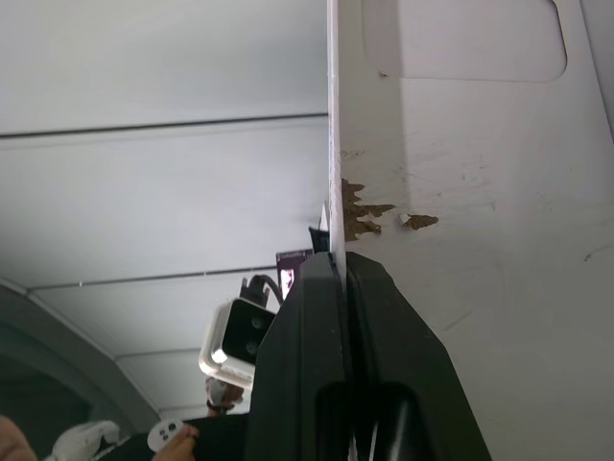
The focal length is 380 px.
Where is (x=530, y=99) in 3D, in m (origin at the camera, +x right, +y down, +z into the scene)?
(0.091, -0.052, 0.150)

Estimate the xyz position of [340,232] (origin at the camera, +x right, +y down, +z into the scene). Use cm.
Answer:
(0.9, 0.1, 9.1)

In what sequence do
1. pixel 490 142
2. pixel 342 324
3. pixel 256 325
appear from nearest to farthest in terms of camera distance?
pixel 342 324 < pixel 490 142 < pixel 256 325

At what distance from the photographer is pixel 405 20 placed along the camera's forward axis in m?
0.156

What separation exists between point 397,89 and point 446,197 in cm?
4.6

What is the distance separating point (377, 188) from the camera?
126 mm

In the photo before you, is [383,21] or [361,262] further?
[383,21]

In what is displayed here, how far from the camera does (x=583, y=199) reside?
135mm

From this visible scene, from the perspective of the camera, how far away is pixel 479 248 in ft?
0.403

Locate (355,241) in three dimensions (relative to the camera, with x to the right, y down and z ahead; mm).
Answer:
(16, 4, 116)

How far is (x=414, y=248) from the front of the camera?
119 millimetres

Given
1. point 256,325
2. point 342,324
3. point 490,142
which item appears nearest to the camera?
point 342,324

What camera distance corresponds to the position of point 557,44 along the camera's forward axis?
0.163 metres

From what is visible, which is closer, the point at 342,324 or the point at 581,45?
the point at 342,324

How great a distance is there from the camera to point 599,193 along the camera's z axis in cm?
13.6

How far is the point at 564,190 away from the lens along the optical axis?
136 millimetres

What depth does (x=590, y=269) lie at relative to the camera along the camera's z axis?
12.5 centimetres

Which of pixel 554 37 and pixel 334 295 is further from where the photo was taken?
pixel 554 37

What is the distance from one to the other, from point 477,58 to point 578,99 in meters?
0.046

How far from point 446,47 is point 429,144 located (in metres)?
0.049

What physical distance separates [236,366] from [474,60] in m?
0.202

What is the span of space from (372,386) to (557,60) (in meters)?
0.170
